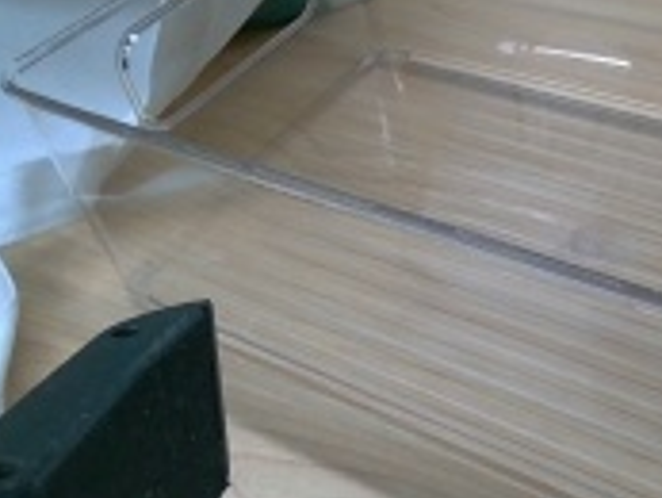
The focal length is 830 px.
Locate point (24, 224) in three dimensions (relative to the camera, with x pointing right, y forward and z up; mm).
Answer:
(-92, 279, 7)

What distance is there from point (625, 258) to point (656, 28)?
0.449ft

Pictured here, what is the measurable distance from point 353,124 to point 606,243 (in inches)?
4.48

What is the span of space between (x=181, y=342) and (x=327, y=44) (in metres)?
0.295

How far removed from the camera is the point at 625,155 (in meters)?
0.277

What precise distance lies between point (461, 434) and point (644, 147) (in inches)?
5.15

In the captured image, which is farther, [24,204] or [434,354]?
[24,204]

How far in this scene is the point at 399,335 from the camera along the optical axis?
24.0 centimetres

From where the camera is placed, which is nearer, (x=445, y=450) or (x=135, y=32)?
(x=445, y=450)

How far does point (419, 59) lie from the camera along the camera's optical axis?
34.5 cm

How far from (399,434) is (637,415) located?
6.2 cm

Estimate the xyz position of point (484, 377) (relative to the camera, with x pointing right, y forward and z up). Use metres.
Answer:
(0.042, 0.222, -0.035)

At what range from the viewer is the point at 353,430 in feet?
0.721

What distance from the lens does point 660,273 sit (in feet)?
0.771

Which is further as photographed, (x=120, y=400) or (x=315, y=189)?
(x=315, y=189)

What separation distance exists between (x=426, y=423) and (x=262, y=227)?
10.0 cm

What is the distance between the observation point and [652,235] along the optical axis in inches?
9.71

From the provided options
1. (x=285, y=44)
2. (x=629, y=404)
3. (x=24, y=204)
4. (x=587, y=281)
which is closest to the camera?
(x=587, y=281)

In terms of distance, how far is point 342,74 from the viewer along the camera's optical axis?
347 millimetres

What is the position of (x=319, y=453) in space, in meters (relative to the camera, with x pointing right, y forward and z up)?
(-0.002, 0.217, -0.053)

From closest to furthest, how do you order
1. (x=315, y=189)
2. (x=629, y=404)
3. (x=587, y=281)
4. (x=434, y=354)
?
(x=587, y=281) < (x=315, y=189) < (x=629, y=404) < (x=434, y=354)

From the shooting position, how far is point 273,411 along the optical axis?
23.0cm

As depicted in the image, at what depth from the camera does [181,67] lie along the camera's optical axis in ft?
0.955
